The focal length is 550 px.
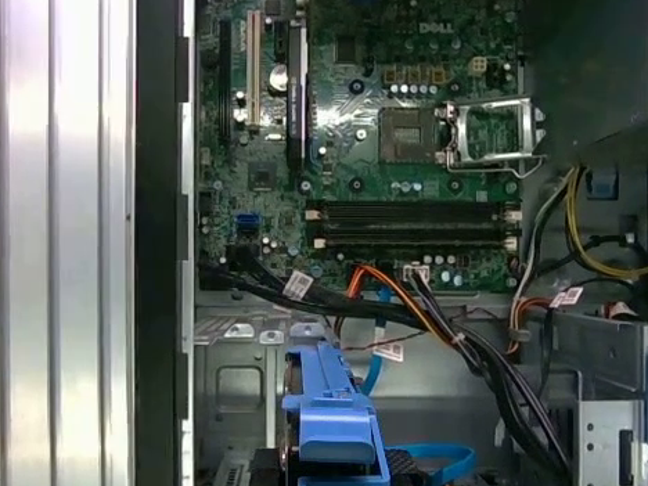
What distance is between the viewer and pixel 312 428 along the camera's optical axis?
0.427 feet

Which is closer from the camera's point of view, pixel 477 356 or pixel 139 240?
pixel 139 240

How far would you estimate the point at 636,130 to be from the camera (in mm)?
313

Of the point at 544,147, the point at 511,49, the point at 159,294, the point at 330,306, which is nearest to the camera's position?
the point at 159,294

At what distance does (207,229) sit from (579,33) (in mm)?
278

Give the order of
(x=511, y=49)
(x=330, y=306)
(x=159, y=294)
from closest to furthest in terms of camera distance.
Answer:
(x=159, y=294) → (x=330, y=306) → (x=511, y=49)

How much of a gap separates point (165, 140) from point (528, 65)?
0.301 m

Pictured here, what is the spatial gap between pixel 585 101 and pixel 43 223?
39.5 centimetres

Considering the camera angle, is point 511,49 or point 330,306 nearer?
point 330,306

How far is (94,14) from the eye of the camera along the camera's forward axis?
16.94 inches

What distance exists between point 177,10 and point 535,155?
26.7 cm

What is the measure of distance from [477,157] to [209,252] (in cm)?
21.4

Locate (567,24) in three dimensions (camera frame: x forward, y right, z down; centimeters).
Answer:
(37.7, 16.1, -14.5)

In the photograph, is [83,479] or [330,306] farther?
[83,479]

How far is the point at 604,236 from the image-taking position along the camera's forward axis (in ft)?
1.446

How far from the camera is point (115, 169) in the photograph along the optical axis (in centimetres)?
42.5

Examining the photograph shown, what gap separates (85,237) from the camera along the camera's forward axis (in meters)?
0.421

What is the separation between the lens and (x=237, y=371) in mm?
420

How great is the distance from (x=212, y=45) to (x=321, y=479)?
14.31 inches

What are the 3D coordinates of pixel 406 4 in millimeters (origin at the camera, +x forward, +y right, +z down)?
(428, 62, -181)

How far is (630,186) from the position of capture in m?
0.444

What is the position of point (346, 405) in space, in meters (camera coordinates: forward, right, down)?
(0.144, 0.006, 0.043)

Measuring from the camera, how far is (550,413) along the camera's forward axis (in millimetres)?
355
